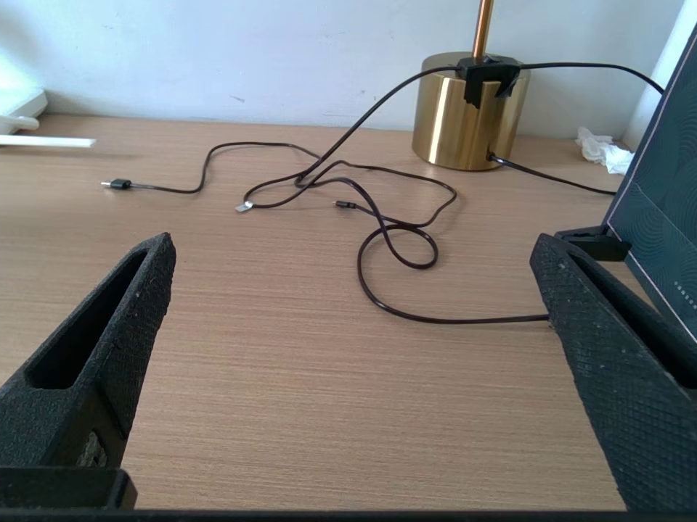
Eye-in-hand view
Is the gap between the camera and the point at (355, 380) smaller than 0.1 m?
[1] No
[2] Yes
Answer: 1
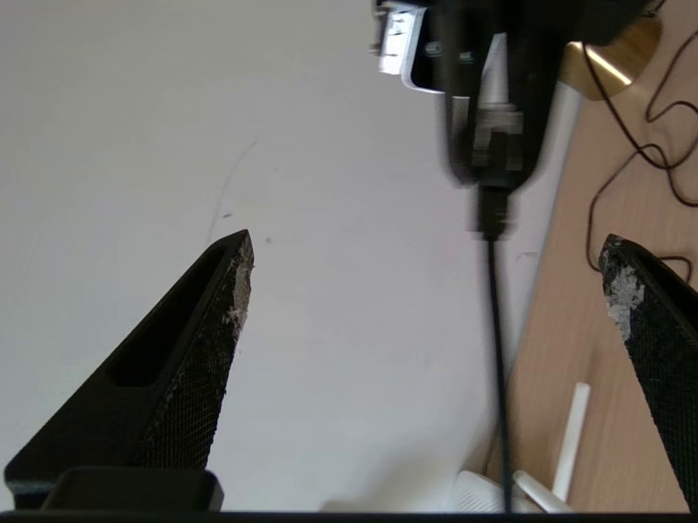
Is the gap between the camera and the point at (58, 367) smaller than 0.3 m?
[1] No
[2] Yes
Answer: 1
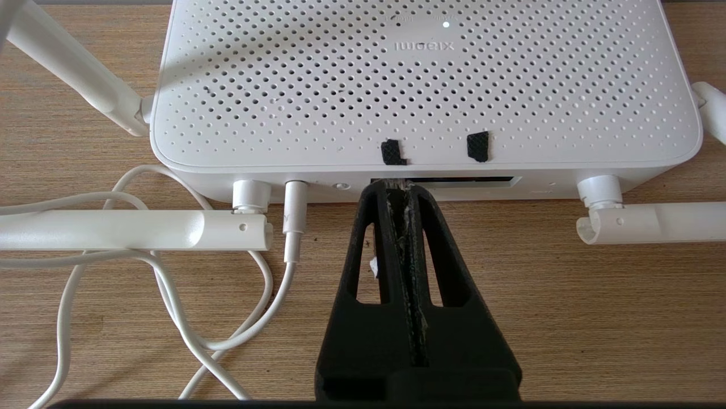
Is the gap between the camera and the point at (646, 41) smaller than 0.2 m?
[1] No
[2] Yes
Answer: 2
